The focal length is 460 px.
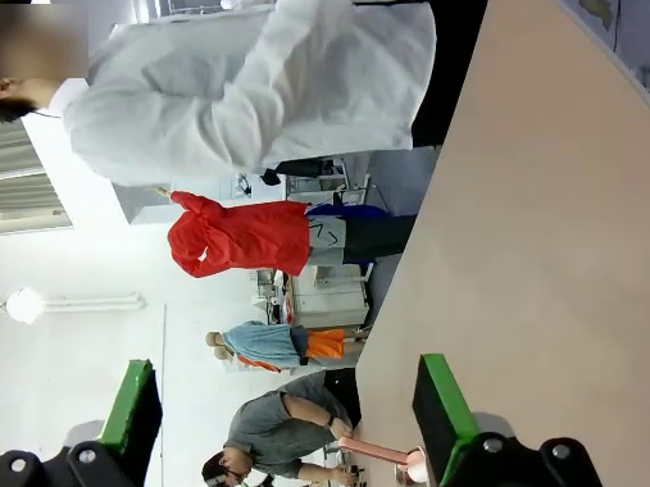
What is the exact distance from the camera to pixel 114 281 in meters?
5.20

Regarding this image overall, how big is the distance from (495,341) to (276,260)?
7.465ft

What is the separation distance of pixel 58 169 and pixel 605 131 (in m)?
4.10

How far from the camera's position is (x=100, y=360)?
196.15 inches

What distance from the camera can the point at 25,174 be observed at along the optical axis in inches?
145.65

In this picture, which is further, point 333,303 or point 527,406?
point 333,303

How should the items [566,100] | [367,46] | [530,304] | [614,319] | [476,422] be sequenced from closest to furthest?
1. [476,422]
2. [614,319]
3. [566,100]
4. [530,304]
5. [367,46]

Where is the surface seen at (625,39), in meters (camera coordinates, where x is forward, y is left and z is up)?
(1.132, -0.942, 0.629)

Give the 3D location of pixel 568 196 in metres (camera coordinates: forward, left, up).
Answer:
(0.370, -0.215, 0.041)

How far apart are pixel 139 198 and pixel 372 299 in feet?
8.52

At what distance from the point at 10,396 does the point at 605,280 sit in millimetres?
5636

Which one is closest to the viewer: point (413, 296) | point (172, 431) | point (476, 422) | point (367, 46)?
point (476, 422)

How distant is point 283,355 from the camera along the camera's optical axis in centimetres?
462.3

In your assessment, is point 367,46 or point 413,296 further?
point 413,296

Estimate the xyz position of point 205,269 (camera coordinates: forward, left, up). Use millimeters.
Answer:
(2823, 740, -164)

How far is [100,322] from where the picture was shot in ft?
17.58

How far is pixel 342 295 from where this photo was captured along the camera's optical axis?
4912mm

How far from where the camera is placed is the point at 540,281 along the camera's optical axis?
421 mm

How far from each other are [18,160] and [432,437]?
14.914 feet

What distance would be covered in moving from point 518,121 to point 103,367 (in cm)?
553.5

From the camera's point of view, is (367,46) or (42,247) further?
(42,247)

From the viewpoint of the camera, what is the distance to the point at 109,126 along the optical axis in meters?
0.65

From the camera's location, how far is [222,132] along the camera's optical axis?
65.3 cm
